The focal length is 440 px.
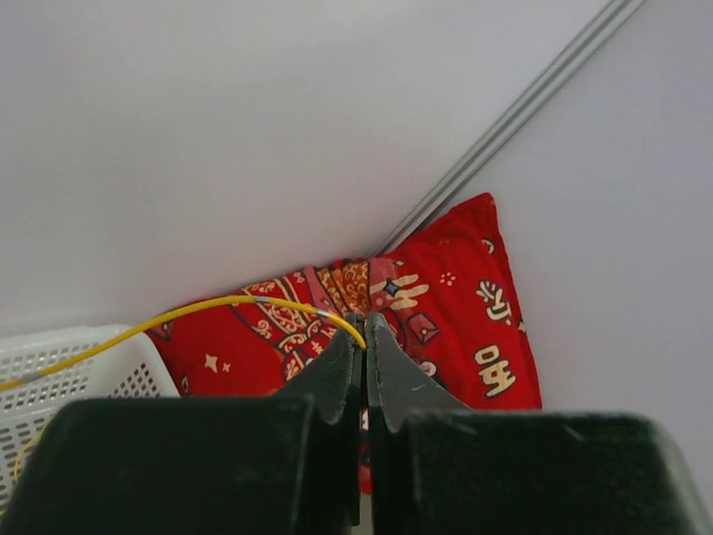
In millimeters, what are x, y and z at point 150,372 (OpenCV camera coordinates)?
(-247, 122, 506)

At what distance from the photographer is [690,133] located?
592mm

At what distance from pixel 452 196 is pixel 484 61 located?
269mm

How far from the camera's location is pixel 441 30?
0.460 metres

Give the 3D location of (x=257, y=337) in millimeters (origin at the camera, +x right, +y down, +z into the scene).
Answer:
(-139, 92, 581)

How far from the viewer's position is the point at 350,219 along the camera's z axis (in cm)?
69.3

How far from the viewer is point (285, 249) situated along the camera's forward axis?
650 mm

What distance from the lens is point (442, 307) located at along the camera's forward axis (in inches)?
26.81

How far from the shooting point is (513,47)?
22.21 inches

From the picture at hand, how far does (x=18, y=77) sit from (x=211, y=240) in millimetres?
270

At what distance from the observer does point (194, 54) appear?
1.064 feet

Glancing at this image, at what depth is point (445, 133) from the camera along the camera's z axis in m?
0.646

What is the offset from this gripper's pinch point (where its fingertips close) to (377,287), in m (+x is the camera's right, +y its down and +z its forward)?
(0.023, 0.011, 0.561)

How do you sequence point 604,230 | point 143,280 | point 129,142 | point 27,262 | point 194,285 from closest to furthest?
point 129,142 → point 27,262 → point 143,280 → point 194,285 → point 604,230

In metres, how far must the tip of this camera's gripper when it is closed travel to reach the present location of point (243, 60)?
0.295

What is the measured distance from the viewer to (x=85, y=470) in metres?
0.031

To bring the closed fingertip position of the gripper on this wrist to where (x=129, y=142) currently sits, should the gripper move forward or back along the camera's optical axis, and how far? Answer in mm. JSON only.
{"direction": "forward", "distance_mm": 203}

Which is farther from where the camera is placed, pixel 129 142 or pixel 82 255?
pixel 82 255

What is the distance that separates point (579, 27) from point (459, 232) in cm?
34.5

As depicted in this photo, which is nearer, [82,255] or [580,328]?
[82,255]

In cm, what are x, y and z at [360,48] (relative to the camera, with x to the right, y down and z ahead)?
(-0.2, -21.0, 41.4)

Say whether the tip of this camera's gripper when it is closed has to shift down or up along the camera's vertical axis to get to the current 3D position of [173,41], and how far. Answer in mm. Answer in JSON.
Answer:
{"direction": "up", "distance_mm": 181}

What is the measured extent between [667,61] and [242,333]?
2.281 ft

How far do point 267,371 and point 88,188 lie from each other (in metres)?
0.298

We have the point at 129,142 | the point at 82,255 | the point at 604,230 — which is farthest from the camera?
the point at 604,230

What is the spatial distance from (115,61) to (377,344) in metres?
0.300

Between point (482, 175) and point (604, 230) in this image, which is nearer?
point (604, 230)
